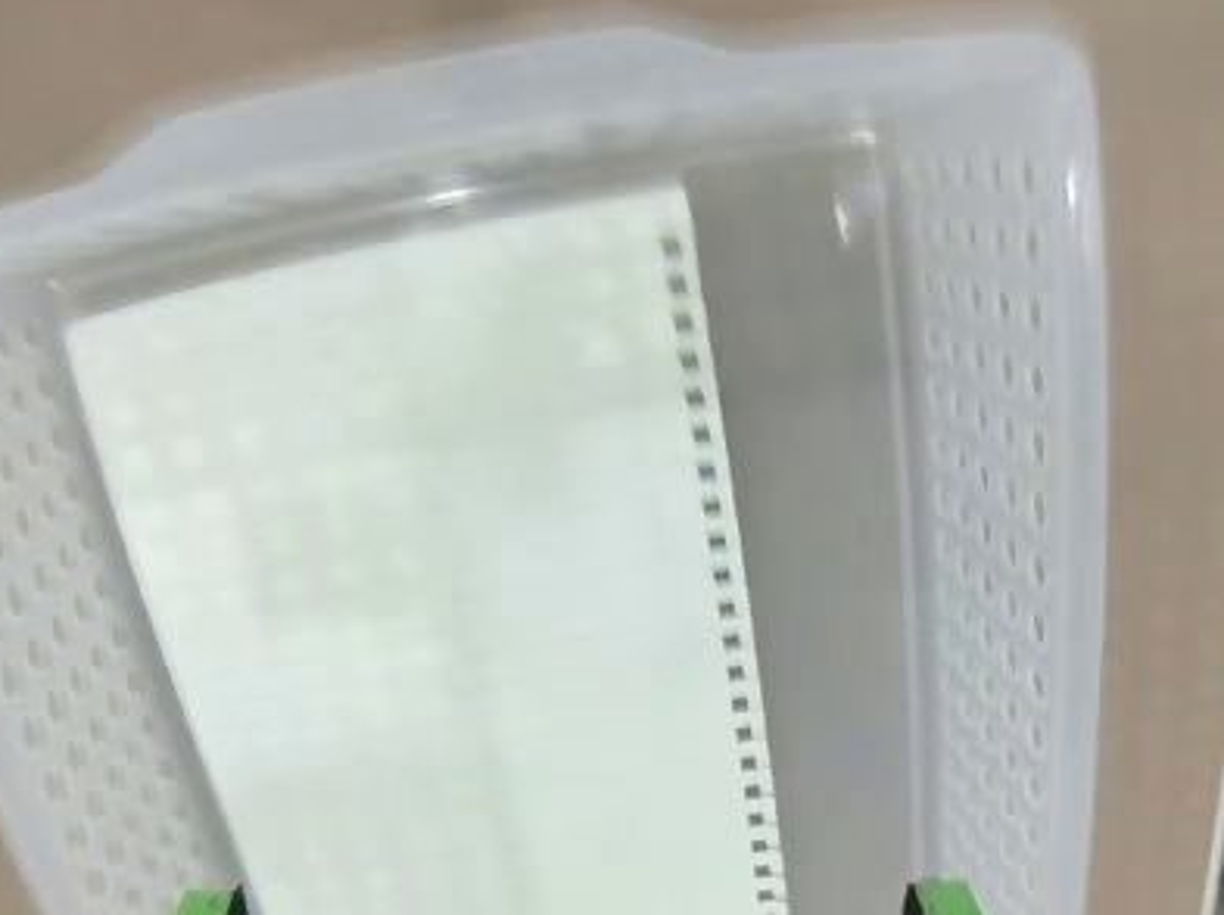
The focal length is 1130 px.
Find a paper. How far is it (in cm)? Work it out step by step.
Location: (431, 602)
Edges: (174, 671), (745, 576)
Apparent size = sqrt((745 - 174)**2 + (671 - 576)**2) = 579 px
True size ~ 13.9 cm
Distance = focal length * true size / apparent size = 1130 * 13.9 / 579 = 27.1 cm
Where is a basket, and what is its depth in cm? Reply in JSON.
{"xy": [991, 443], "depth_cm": 21.6}
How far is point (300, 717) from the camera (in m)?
0.268
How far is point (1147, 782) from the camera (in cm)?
29.8
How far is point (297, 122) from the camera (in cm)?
15.3
